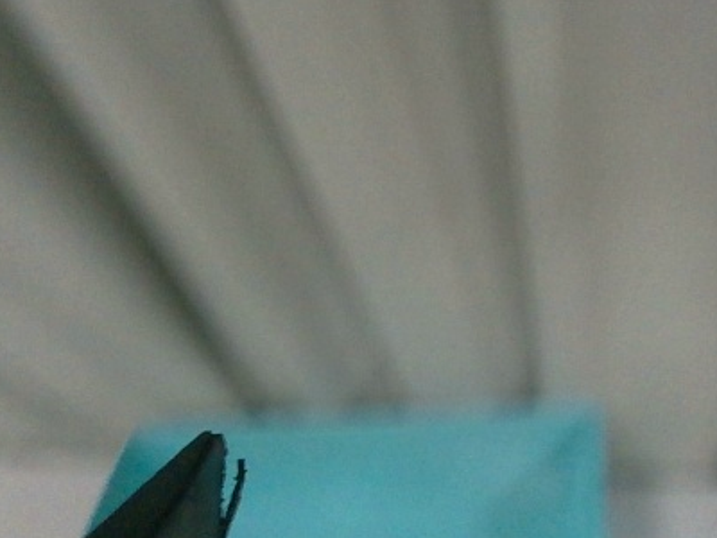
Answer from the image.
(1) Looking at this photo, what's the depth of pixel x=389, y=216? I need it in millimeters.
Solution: Approx. 325 mm.
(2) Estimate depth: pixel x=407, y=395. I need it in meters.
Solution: Approx. 0.45 m.
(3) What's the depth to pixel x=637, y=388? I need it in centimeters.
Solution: Approx. 41 cm.
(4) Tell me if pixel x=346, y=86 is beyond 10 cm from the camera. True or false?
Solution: True.
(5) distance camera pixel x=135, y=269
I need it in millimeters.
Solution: Approx. 415 mm.
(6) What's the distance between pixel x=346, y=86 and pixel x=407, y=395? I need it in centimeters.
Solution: Approx. 24 cm.
